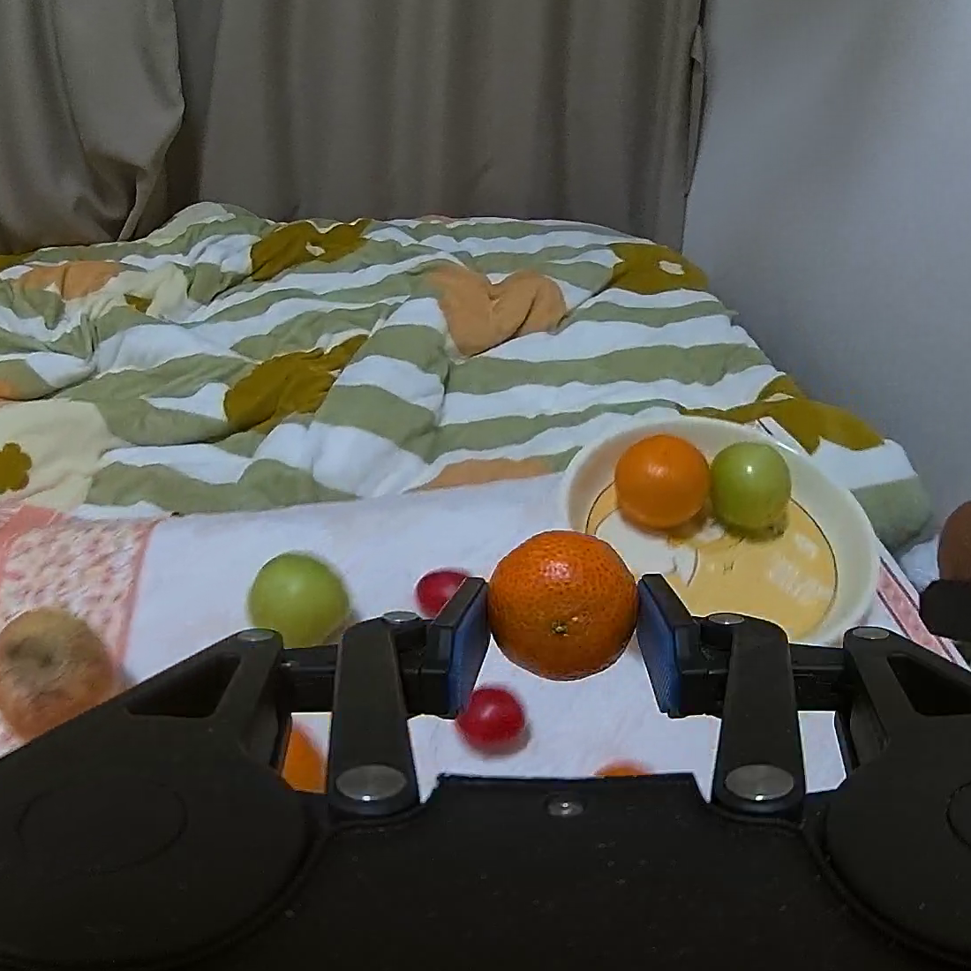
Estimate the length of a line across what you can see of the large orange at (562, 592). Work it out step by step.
True size: about 3.3 cm
Opposite edges: (562, 530), (562, 679)
Apparent size = 679 - 530 = 149 px
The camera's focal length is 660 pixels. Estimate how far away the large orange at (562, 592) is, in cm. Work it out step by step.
Distance = focal length * true size / apparent size = 660 * 3.3 / 149 = 14.6 cm
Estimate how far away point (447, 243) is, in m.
1.19
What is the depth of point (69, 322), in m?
0.79
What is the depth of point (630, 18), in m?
1.22
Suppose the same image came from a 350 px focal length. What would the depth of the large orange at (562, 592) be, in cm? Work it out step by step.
Distance = focal length * true size / apparent size = 350 * 3.3 / 149 = 7.8 cm
